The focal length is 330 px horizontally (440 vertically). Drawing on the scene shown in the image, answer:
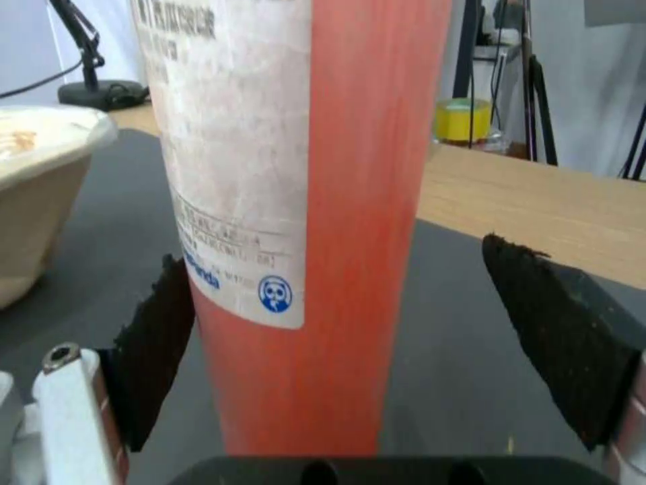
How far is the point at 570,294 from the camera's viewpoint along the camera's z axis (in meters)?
0.083

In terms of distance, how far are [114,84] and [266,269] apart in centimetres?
74.4

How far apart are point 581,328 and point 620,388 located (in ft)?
0.039

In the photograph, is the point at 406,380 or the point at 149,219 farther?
the point at 149,219

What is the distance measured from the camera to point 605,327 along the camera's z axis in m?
0.075

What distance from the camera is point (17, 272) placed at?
173 mm

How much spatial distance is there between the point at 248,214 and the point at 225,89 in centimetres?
1.9

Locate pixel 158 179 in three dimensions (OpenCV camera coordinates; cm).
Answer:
(-15.9, -4.5, 31.5)

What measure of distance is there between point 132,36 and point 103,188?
641 mm

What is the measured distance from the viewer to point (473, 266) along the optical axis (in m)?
0.210

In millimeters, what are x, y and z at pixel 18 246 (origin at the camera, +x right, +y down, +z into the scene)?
(-156, 2, 166)

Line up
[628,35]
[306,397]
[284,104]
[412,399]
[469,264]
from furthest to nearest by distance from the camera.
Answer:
[628,35] > [469,264] > [412,399] > [306,397] > [284,104]

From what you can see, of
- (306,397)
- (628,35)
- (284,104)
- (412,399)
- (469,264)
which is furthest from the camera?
(628,35)

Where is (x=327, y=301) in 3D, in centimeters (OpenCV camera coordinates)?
(0.1, 1.0, 7.7)

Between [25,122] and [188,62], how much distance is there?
0.753ft

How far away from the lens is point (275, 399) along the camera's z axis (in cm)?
8.8

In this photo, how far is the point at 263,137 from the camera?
0.207 ft

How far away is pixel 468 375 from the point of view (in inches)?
5.80

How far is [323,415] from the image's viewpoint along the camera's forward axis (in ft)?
0.299

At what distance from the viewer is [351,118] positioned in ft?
0.210

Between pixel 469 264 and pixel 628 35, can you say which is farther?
pixel 628 35

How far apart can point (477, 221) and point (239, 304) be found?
0.252 metres

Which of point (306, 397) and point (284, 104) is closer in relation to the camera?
point (284, 104)
